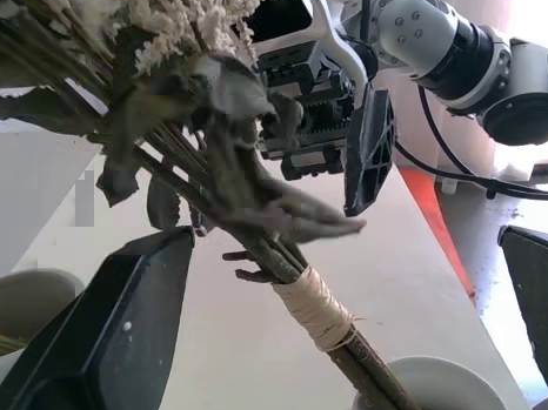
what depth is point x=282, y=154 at around 0.243 m
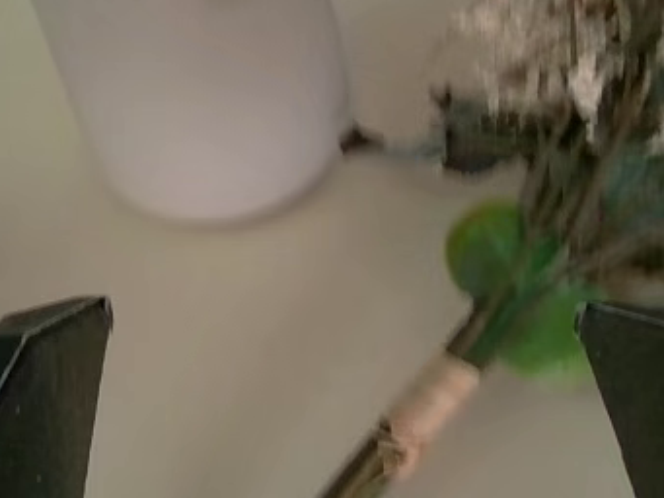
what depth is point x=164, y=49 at around 0.185 m
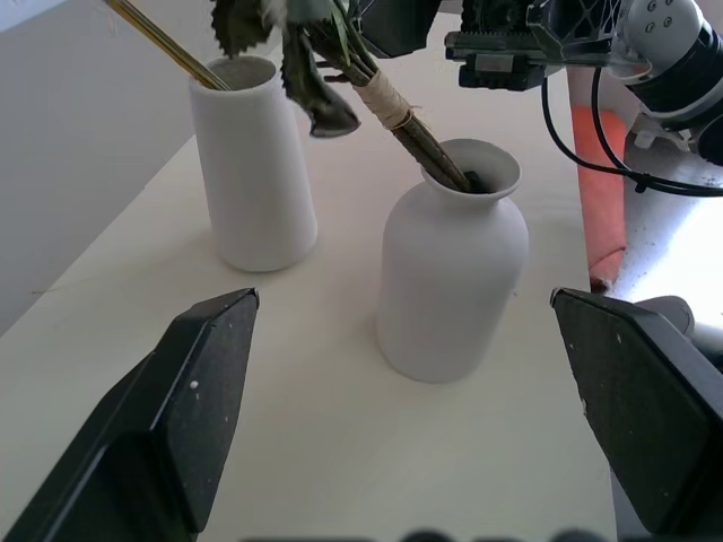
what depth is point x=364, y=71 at around 0.150 m
